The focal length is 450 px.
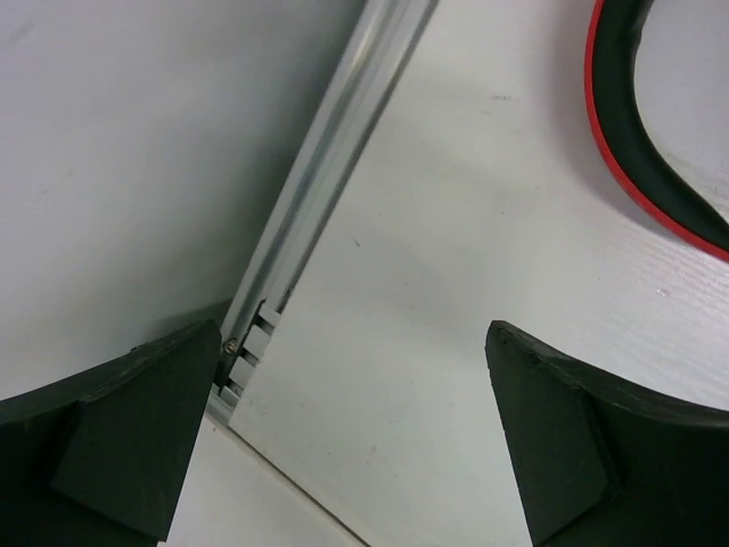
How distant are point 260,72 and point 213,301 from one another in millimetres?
201

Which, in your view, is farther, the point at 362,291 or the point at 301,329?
the point at 301,329

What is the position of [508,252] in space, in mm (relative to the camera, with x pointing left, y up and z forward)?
(-70, 14, 222)

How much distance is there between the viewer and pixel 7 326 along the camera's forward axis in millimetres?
239

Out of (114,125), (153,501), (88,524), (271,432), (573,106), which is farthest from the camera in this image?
(271,432)

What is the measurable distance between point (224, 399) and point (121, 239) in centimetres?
13.3

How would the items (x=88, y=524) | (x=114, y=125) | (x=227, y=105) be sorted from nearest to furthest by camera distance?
(x=88, y=524)
(x=114, y=125)
(x=227, y=105)

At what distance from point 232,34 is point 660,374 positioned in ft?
0.915

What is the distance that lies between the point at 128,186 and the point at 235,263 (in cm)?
14.1

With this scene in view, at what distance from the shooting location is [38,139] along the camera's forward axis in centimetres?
19.5

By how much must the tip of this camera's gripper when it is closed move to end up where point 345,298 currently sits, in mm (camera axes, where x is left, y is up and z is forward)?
(7, 6, 114)

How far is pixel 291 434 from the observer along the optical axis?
0.296 metres

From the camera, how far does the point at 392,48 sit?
24.0 centimetres

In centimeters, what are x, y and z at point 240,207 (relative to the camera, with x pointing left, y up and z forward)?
(9.8, 5.5, 34.3)

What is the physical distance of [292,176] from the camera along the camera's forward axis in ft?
0.953

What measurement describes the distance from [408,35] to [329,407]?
8.61 inches

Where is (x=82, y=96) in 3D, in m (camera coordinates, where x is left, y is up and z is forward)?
(0.129, 0.083, 0.199)

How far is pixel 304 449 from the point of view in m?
0.293

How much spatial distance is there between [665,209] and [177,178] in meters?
0.257

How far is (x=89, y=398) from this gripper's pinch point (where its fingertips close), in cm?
8.1

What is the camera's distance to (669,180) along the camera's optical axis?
0.537 feet

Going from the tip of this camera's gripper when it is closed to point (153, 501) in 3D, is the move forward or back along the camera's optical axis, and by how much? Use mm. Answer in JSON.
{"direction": "back", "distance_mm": 44}

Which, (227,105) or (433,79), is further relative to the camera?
(227,105)

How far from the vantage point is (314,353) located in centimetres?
27.8

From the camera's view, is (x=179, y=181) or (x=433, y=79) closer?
(x=433, y=79)

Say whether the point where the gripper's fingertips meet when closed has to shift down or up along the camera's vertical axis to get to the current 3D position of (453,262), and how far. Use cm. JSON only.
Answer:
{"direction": "up", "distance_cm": 2.5}

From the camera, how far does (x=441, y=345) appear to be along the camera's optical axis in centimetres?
24.4
